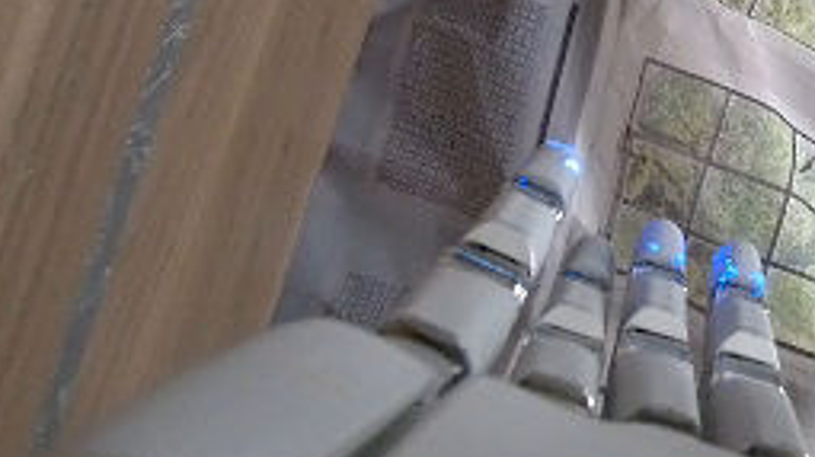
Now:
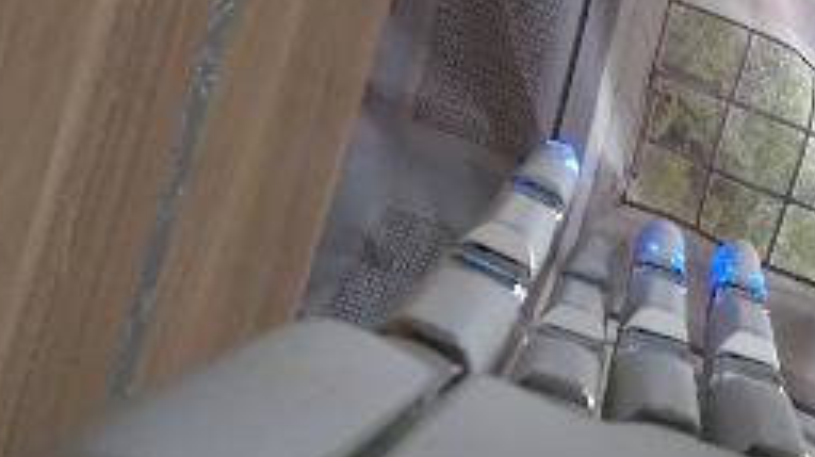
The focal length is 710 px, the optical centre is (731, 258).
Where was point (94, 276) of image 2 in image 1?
out of view
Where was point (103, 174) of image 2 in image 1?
[9, 261]
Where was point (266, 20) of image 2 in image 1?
[212, 87]
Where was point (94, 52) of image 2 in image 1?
out of view
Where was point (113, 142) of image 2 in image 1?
[22, 226]
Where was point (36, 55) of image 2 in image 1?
out of view
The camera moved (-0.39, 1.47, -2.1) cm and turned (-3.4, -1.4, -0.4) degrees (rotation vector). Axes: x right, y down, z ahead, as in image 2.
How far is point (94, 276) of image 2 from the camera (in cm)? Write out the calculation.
Match in image 1: out of view, so can't triangulate
Depth ≈ 29.3 cm
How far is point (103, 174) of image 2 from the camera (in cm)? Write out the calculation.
Match in image 1: (9, 261)
Lens distortion: small
Without the rotation = (9, 261) rotated by (3.4, 1.4, 0.4) degrees = (42, 214)
Shift in x = 42 - 103 = -61 px
Pixels from centre = 42 - 731 = -689 px
Depth = (focal length × move right - pixels from centre × move ahead) / shift = (710 × (-0.39) - (-689) × (-2.1)) / (-61) = (-276.9 - 1446.9) / (-61) = -1723.8 / (-61) = 28.3 cm
